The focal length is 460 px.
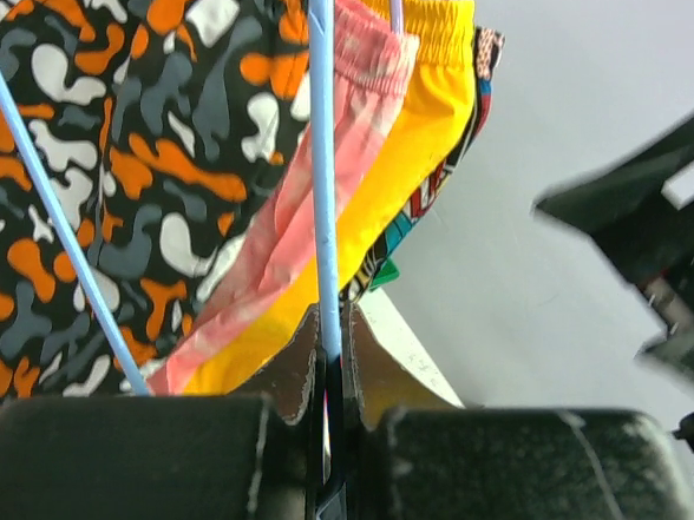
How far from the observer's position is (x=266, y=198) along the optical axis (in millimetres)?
260

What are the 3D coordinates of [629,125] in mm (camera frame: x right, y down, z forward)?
(420, -200, 684)

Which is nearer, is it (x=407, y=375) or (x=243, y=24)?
(x=407, y=375)

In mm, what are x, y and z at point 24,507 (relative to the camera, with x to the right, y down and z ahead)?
(-21, 16, 30)

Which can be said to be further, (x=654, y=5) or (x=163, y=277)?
(x=654, y=5)

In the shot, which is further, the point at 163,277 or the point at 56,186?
the point at 56,186

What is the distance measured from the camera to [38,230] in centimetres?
35.5

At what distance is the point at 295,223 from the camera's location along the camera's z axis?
373 millimetres

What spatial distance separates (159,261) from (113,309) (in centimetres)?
7.5

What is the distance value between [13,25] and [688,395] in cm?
95.7

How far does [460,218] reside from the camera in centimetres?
85.6

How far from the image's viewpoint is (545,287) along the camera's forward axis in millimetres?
806

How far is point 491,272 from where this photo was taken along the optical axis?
850mm

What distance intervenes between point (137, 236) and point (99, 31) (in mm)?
152

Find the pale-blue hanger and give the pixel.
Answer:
[322,163]

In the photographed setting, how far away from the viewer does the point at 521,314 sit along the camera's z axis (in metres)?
0.839

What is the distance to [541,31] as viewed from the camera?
2.361 feet

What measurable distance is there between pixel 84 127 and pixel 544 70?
67.0 centimetres
